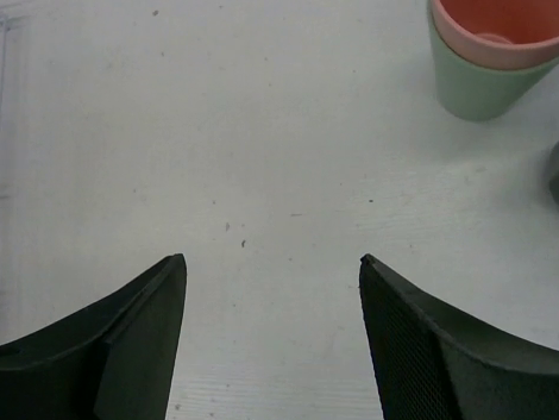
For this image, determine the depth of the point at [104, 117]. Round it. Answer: Approximately 0.46 meters.
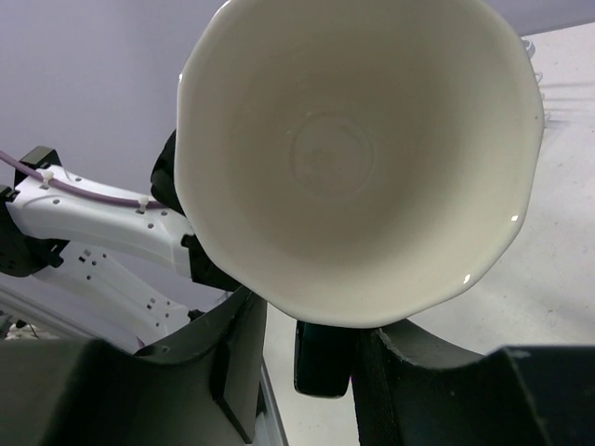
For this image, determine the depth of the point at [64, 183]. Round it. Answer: Approximately 0.35 meters.
